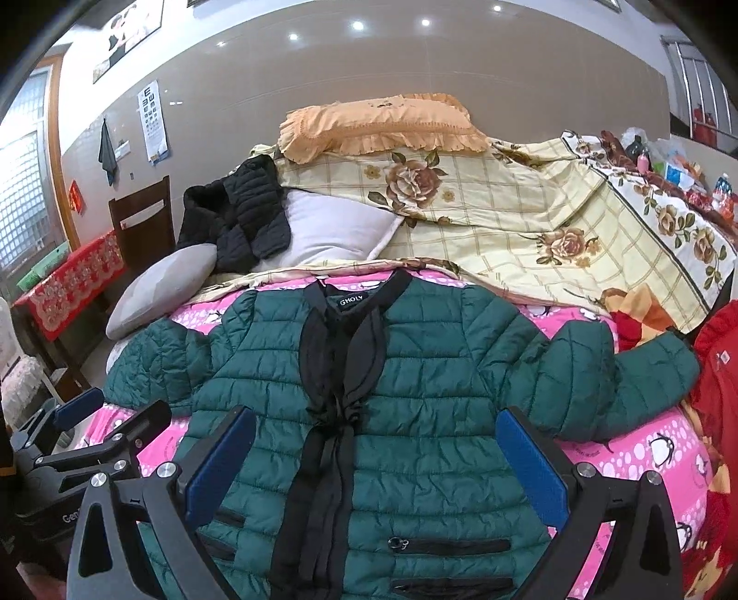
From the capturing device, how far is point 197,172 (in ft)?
3.662

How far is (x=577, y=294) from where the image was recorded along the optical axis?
516 millimetres

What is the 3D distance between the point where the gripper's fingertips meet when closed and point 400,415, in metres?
0.211

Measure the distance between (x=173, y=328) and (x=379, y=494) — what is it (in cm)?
39.7

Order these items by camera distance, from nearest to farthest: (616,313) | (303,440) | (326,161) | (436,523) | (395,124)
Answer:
(436,523) < (303,440) < (616,313) < (395,124) < (326,161)

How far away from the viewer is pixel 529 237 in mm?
815

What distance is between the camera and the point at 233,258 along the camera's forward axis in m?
0.765

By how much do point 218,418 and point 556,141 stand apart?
141.1 centimetres

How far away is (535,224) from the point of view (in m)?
0.817

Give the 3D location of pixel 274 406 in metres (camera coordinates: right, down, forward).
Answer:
(-0.124, 0.101, 0.339)

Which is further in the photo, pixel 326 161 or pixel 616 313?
pixel 326 161

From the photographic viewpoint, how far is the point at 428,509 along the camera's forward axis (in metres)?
0.236

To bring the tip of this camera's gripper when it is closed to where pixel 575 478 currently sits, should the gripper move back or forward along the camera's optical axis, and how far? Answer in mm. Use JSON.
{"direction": "back", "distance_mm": 70}

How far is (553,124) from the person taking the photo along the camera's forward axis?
0.824 meters

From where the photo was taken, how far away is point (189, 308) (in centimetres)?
63.6

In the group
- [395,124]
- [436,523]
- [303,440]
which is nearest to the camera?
[436,523]

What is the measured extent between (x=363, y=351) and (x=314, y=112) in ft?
2.926

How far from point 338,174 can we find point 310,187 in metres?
0.107

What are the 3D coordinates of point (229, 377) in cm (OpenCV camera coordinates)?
(-20.5, 7.1, 36.9)

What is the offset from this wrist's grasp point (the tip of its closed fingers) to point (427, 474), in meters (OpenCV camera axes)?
(0.058, 0.119, 0.140)

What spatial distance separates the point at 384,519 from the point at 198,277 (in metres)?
0.742

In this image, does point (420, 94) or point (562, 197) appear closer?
point (562, 197)

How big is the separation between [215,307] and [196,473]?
0.659 m

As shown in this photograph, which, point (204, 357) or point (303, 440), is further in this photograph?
point (204, 357)

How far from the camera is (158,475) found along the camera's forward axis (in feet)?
0.198

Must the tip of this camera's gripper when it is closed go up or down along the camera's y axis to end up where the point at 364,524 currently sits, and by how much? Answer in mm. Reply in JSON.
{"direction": "down", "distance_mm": 154}

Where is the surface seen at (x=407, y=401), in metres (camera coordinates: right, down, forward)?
(0.043, 0.089, 0.337)
